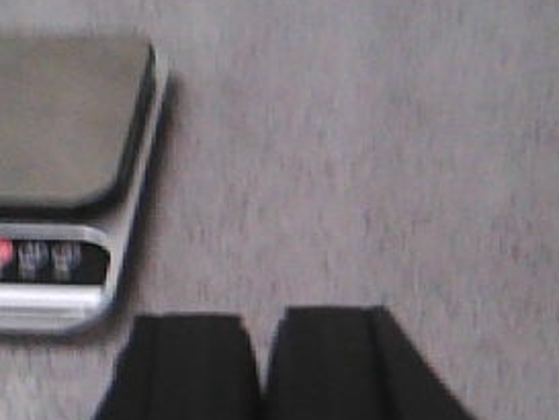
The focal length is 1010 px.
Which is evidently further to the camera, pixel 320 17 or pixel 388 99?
pixel 320 17

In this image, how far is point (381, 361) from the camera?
10.1cm

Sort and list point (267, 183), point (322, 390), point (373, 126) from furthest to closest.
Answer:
1. point (373, 126)
2. point (267, 183)
3. point (322, 390)

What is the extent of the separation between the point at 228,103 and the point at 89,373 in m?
0.191

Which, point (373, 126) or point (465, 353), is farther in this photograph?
point (373, 126)

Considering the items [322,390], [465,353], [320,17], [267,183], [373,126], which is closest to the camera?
[322,390]

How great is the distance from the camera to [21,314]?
40.9 centimetres

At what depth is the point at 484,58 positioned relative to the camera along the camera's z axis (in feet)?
1.895

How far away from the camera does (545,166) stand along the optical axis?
1.656 ft

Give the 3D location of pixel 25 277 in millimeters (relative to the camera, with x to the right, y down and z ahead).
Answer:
(-105, 28, 419)

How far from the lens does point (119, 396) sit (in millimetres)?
94

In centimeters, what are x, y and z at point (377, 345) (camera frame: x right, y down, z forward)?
(1.0, 1.3, 10.4)

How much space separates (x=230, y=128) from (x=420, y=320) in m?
0.158

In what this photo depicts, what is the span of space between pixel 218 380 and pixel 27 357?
0.336 metres

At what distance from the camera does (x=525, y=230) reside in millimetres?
471

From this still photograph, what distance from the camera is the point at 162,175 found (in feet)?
1.641

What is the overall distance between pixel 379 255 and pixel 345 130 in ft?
0.305

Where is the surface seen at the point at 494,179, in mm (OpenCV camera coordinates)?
(105, -15, 497)

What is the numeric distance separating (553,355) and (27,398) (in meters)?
0.209

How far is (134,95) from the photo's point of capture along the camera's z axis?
49.1cm

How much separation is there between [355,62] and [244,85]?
2.62 inches

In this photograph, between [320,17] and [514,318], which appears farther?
[320,17]

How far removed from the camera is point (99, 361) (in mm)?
414
